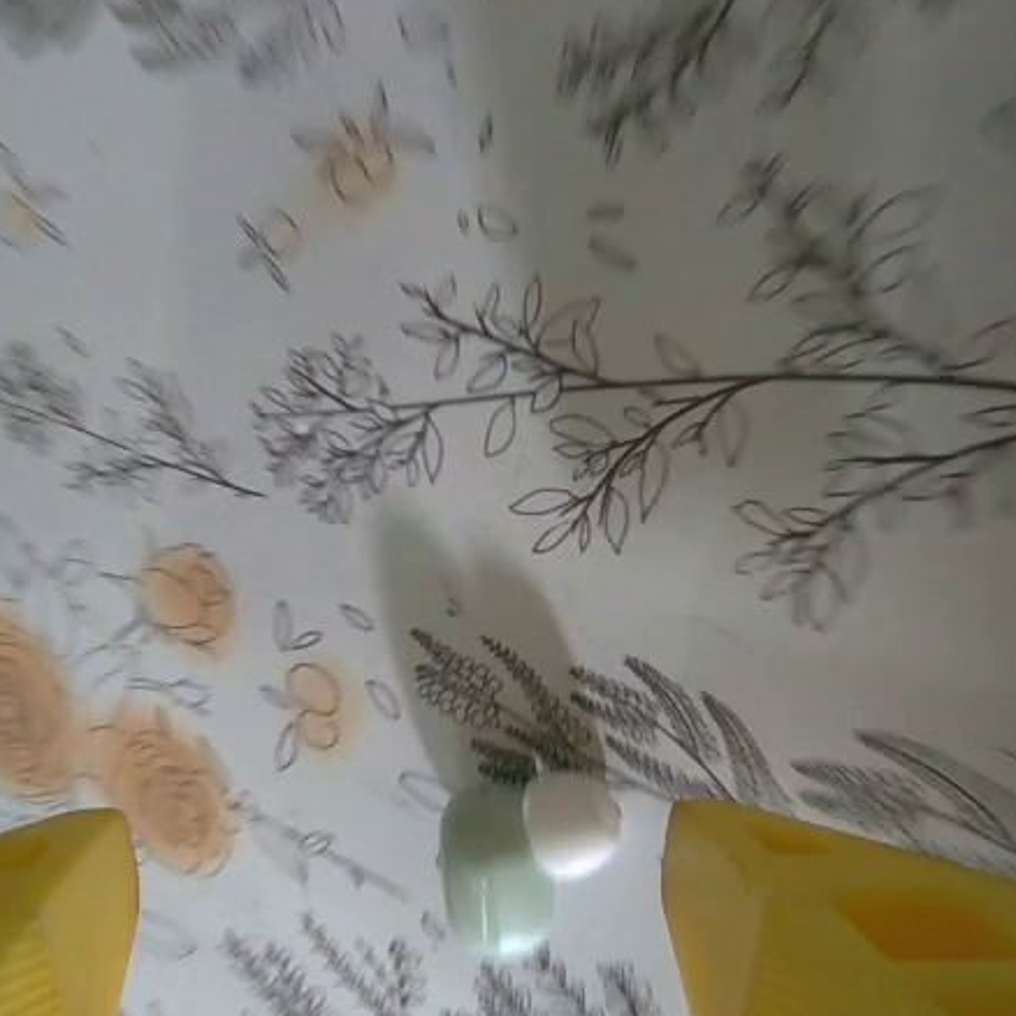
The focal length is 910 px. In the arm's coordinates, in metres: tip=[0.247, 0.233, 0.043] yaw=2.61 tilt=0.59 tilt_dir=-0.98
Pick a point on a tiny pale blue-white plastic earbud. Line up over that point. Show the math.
Tiny pale blue-white plastic earbud: pixel (527, 857)
Spot straight below the gripper: (514, 739)
Gap right in the picture ≈ 0.005 m
Gap up in the picture ≈ -0.011 m
Picture right, in the arm's axes = (cos(yaw), sin(yaw)) = (cos(2.61), sin(2.61)) = (-0.862, 0.507)
Picture up, in the arm's axes = (-sin(yaw), cos(yaw)) = (-0.507, -0.862)
Move = gap right × picture right + gap up × picture up = 0.005 × (-0.862, 0.507) + (-0.011) × (-0.507, -0.862) = (0.001, 0.012) m
Target = tip + move = (0.247, 0.233) + (0.001, 0.012) = (0.248, 0.245) m
Length of the move = √(0.001² + 0.012²) = 0.012 m
Lined up before moving (within 0.02 m)? 0.012 < 0.02, so yes
